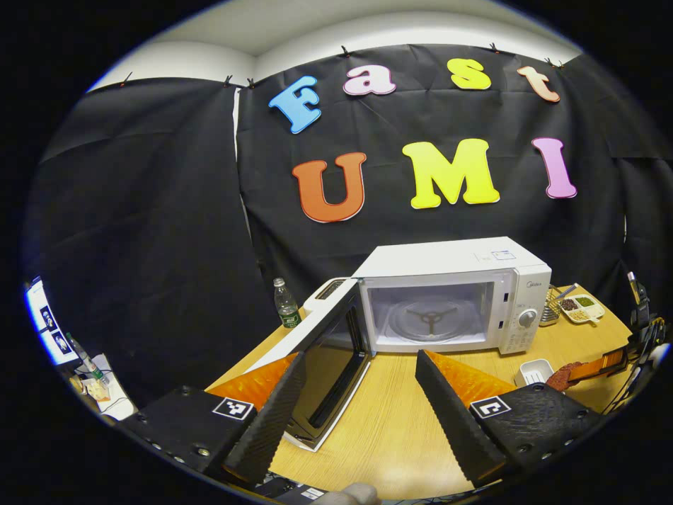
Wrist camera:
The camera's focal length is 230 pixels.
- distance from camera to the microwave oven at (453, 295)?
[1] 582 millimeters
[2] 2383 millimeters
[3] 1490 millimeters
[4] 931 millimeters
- [1]
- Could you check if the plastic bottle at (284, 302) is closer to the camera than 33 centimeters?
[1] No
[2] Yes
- [1]
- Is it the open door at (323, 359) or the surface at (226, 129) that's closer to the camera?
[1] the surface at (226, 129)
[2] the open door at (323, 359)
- [2]
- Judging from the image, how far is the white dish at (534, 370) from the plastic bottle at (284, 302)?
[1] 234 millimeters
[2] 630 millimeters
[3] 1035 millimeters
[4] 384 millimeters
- [2]
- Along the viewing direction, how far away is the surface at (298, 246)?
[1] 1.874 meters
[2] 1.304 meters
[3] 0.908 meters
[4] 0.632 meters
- [3]
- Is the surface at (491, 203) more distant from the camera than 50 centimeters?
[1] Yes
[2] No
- [1]
